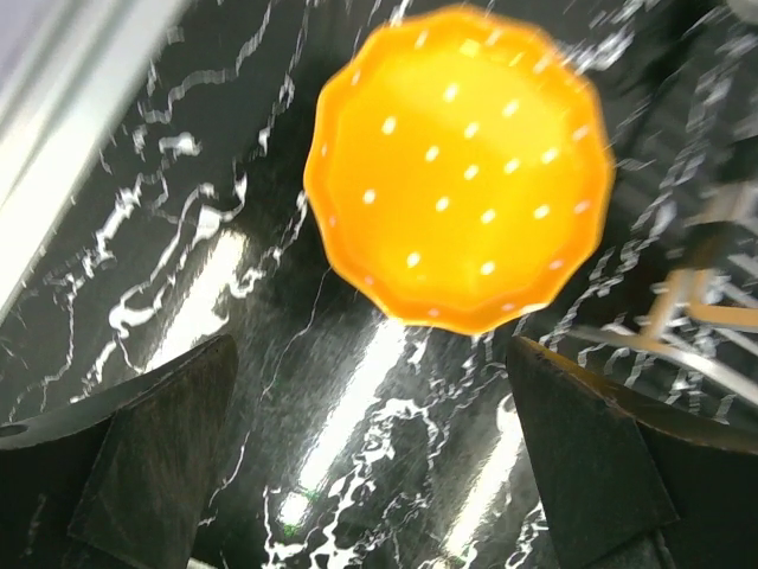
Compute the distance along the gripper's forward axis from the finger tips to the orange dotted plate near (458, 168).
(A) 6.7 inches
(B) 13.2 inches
A

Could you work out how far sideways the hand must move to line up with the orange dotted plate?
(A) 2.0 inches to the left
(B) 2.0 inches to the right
B

